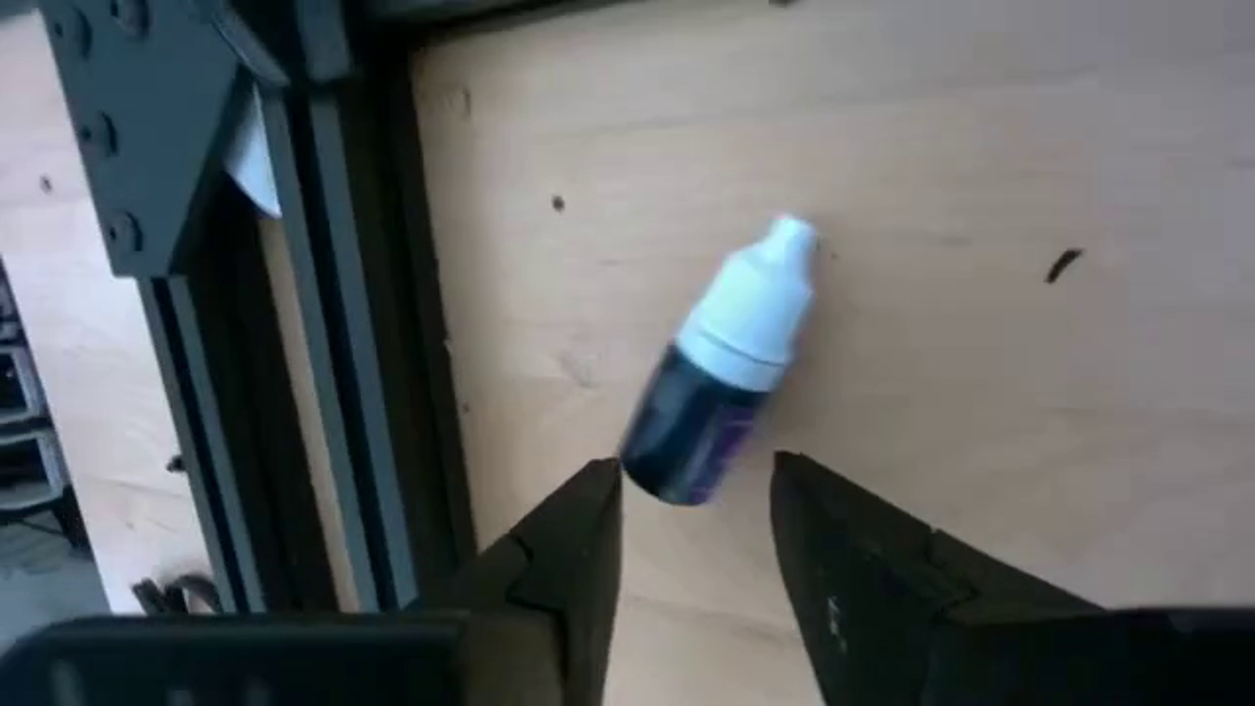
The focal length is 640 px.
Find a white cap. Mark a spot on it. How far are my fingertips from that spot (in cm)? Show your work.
Where the fingertips would meet: pixel (691, 471), depth ≈ 11.0 cm
White cap: pixel (738, 332), depth ≈ 9.3 cm
Ahead = object depth − fingertip depth = 9.3 − 11.0 = -1.7 cm
Right of the fingertips ≈ 0.5 cm
Down from the fingertips ≈ -2.3 cm
Total distance = √(ahead² + right² + down²) = √((-1.7)² + 0.5² + (-2.3)²) = 2.9 cm
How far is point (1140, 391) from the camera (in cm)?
8.8
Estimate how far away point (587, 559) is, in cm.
7.1
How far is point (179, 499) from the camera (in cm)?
20.0
